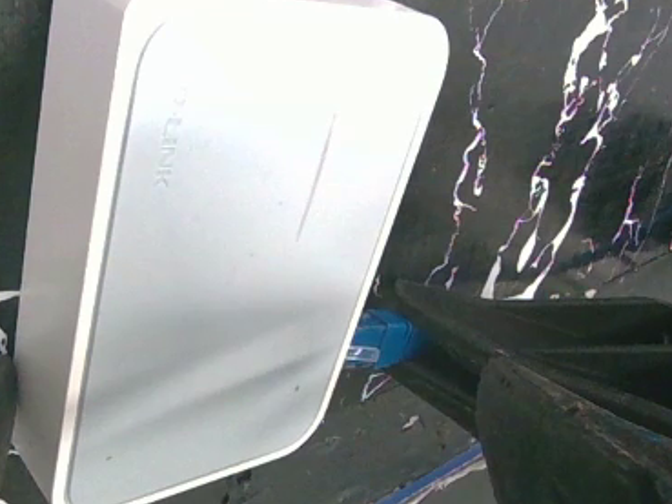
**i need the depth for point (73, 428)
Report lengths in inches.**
5.2 inches

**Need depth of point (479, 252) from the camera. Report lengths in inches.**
9.6 inches

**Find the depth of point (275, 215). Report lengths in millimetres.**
138 millimetres

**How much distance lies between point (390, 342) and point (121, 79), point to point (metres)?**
0.116 metres

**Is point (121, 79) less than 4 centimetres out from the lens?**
no

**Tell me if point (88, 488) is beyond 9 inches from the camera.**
no

